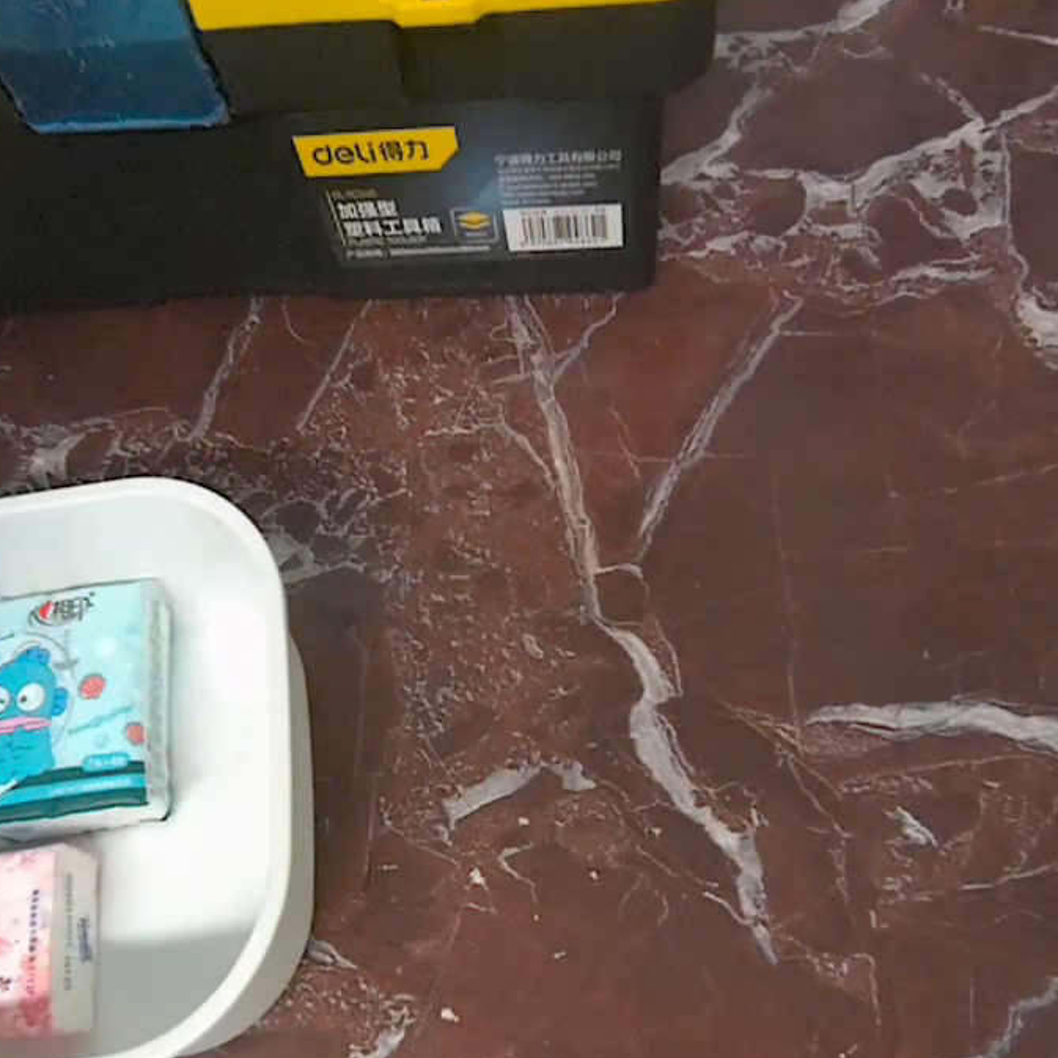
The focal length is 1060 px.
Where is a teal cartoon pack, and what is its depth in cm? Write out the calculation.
Location: (77, 645)
Opposite edges: (73, 590), (73, 830)
Span in the image = 830 - 590 = 240 px
Physical span ≈ 7.5 cm
Depth = focal length × physical span / span in the image = 1060 × 7.5 / 240 = 33.1 cm
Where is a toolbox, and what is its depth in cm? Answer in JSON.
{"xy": [88, 24], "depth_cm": 30.0}
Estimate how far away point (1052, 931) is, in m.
0.317
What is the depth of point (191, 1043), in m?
0.270
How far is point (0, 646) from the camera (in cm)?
34.9
